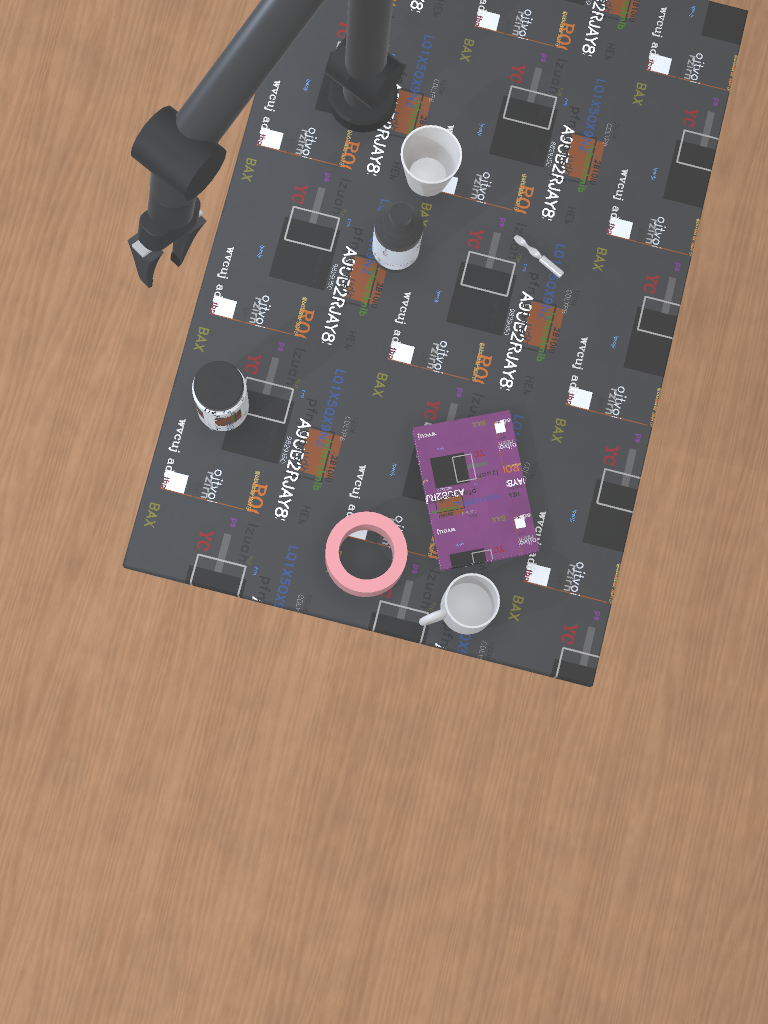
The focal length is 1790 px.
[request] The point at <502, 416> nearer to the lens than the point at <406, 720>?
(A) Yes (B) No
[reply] (A)
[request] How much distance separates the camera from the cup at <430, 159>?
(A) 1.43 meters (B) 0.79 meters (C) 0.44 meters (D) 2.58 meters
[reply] (D)
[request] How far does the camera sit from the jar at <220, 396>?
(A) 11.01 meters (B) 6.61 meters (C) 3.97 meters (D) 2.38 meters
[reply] (D)
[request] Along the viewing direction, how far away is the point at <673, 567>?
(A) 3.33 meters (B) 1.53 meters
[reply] (A)
